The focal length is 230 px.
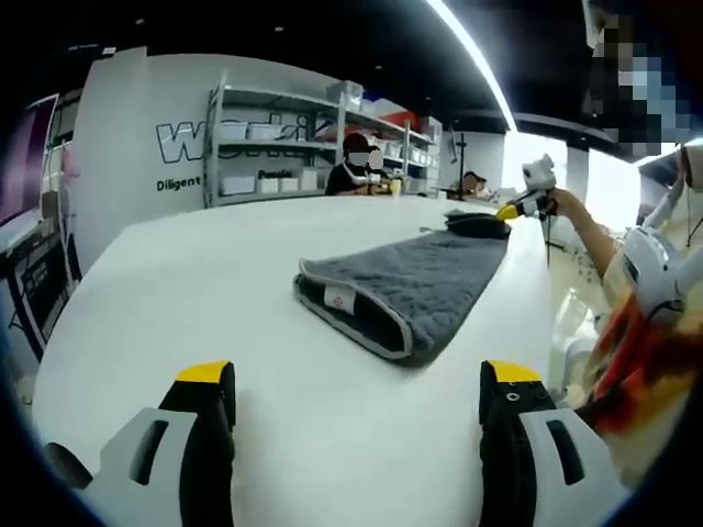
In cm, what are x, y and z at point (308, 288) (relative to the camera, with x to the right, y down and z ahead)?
(-4.7, 2.4, 22.8)

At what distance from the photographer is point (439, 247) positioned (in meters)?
0.407

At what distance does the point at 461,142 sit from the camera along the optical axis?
2036 mm

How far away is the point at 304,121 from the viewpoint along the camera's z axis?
272.0 centimetres

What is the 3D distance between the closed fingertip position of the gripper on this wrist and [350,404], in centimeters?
3.3

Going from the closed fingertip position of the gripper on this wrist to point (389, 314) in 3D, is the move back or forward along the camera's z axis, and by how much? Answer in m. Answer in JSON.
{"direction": "forward", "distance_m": 0.042}

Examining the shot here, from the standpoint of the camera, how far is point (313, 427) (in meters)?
0.102

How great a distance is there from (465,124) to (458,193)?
3.937m

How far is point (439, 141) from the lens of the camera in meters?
4.544

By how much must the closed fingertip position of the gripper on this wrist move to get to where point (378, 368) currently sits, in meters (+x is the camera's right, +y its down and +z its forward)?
(0.018, 0.022, 0.025)

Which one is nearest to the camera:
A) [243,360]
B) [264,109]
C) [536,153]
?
[243,360]

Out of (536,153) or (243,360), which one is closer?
(243,360)

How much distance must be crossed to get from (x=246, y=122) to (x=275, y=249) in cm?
268.4

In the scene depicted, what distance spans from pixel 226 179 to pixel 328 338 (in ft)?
8.004

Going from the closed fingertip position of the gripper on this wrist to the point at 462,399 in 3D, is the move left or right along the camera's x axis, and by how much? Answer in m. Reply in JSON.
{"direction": "right", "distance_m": 0.071}

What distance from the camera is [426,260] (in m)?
0.329

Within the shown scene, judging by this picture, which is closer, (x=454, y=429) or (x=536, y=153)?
(x=454, y=429)

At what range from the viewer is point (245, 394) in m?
0.116

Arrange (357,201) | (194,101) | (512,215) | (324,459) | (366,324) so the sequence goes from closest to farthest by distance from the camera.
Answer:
1. (324,459)
2. (366,324)
3. (512,215)
4. (357,201)
5. (194,101)

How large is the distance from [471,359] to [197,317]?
24.4cm

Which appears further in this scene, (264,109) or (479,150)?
(479,150)

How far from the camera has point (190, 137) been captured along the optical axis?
68.76 inches

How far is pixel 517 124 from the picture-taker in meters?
3.821

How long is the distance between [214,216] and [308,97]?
7.124 ft

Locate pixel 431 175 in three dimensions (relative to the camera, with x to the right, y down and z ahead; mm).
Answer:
(1529, -1804, 4336)

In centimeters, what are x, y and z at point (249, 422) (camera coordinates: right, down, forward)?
(-5.9, 8.8, 9.8)

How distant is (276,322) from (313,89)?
3.497 m
